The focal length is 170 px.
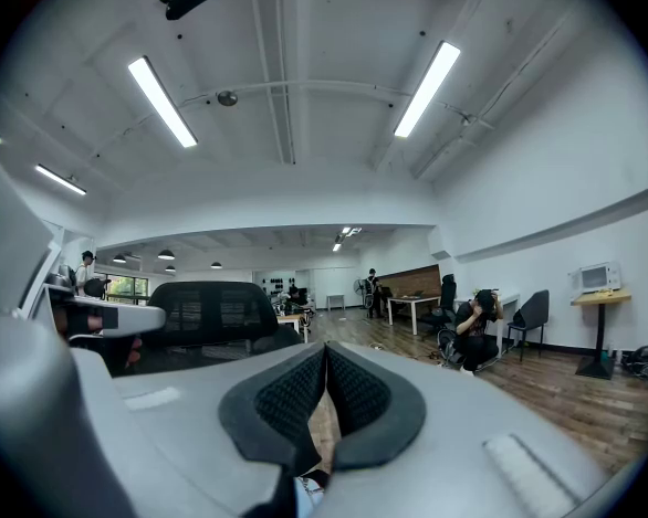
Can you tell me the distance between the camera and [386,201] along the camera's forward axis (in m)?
2.894

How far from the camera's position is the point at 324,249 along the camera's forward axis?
18.789 feet

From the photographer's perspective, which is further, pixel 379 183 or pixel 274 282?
pixel 274 282

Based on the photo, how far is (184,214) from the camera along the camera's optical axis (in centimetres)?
257.6

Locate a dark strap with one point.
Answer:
(271, 507)

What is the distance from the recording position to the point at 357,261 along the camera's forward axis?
18.923ft

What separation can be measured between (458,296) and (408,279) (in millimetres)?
1724

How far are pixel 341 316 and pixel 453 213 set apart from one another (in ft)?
14.200

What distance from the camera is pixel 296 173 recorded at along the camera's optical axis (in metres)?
2.850

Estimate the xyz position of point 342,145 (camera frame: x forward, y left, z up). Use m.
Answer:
(2.581, -0.314, 1.990)

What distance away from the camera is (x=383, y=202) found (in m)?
2.884

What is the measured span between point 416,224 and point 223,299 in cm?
327.0

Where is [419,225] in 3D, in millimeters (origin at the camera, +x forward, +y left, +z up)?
(2944, -1850, 645)

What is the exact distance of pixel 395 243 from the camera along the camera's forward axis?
4918mm

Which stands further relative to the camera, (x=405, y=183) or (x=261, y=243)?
(x=261, y=243)

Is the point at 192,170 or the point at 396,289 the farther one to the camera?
the point at 396,289

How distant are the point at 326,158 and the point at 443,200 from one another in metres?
2.446

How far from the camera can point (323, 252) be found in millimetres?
5712
